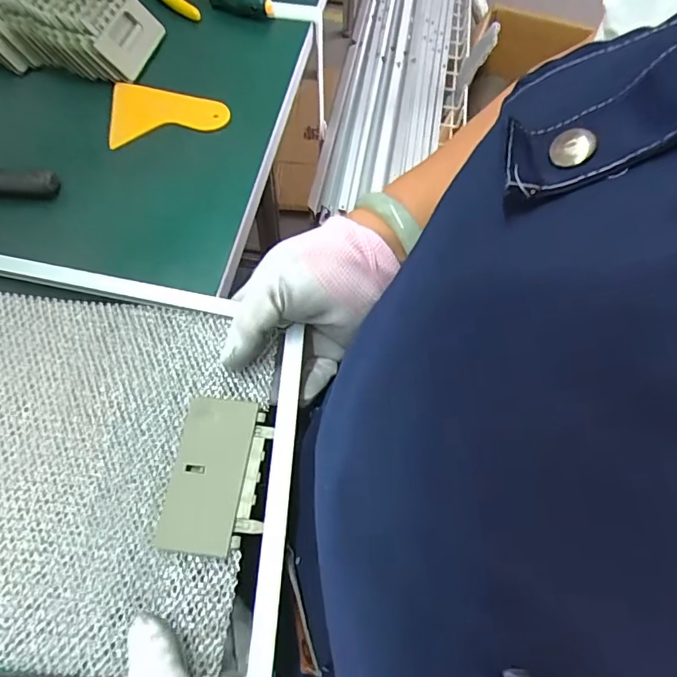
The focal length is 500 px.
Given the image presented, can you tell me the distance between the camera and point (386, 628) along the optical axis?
15.2 cm

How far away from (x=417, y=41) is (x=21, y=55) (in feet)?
1.850

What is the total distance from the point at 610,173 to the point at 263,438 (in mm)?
216

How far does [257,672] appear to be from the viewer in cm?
24.1

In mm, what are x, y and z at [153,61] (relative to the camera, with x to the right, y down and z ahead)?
(-189, -283, 513)

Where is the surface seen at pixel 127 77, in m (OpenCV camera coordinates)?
(-0.190, -0.235, 0.454)

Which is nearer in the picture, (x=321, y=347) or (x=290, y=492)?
(x=290, y=492)

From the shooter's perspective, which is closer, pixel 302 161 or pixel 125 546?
pixel 125 546

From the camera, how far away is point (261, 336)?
0.300 metres

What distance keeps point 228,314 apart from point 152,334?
2.00 inches

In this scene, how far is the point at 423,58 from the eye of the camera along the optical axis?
0.771m

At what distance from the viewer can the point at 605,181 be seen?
0.508ft

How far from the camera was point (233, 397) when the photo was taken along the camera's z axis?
0.306 m

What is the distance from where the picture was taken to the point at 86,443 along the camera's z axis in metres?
0.295

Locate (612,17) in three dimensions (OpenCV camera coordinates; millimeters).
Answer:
(124, -145, 227)

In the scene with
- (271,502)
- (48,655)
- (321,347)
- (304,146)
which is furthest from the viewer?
(304,146)

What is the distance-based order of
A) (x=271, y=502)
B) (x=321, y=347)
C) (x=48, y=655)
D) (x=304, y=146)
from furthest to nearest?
(x=304, y=146), (x=321, y=347), (x=271, y=502), (x=48, y=655)

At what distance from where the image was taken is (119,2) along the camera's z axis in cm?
46.0

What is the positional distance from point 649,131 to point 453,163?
0.590ft

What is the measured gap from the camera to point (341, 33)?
1740mm

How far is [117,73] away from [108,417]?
0.327 meters

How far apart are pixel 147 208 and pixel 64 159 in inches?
2.78

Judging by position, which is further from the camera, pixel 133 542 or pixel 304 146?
pixel 304 146
